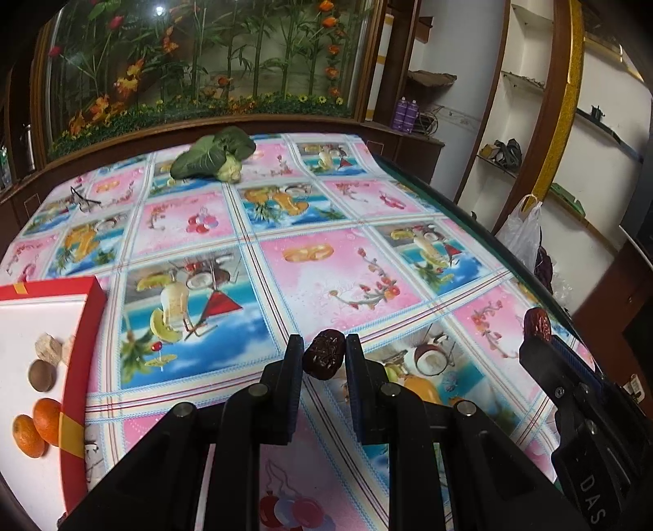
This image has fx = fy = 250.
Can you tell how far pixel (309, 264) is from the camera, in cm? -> 23.4 cm.
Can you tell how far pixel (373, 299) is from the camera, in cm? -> 21.4 cm.
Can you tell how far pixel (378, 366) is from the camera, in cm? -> 9.6 cm.
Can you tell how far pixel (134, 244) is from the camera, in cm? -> 21.9 cm.
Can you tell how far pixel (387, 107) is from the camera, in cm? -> 122.6 cm.
